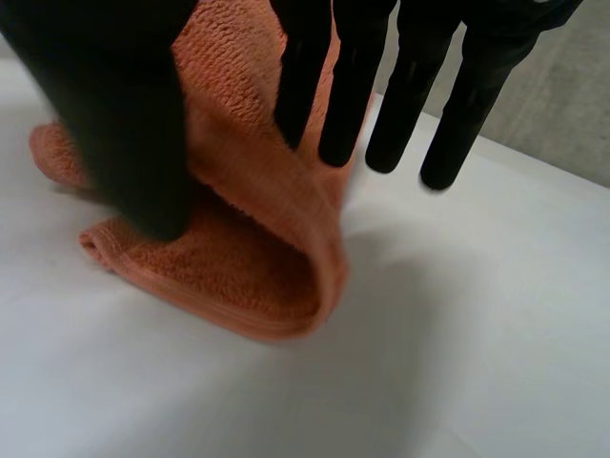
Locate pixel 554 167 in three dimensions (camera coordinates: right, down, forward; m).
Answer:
(0.360, -0.083, 0.530)

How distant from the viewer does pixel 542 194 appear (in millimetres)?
356

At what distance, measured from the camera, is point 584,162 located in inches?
20.03

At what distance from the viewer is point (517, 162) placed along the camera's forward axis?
0.476m

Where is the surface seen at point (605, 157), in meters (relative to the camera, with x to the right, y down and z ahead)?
(0.403, -0.090, 0.493)

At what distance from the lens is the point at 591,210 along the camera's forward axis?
1.167 ft

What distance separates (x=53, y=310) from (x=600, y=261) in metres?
0.328

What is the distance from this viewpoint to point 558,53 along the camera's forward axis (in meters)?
0.506

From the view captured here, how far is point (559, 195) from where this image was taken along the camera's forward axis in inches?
14.59

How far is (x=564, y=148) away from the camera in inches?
20.52

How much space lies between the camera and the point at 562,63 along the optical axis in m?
0.504

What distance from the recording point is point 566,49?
19.64 inches

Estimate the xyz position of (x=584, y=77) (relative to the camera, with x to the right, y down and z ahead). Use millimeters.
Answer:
(374, -196, 491)
